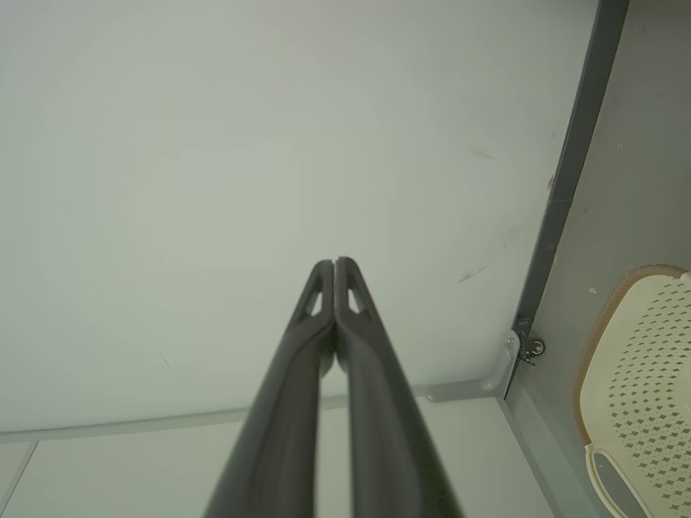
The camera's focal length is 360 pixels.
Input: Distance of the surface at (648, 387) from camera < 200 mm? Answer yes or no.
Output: No
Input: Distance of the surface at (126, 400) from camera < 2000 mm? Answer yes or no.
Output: Yes
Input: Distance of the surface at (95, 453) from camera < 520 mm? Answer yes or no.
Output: No
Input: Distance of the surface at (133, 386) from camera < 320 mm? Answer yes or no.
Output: No
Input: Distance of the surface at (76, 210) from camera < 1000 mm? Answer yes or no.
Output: Yes
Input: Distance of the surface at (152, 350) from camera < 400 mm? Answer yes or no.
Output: No
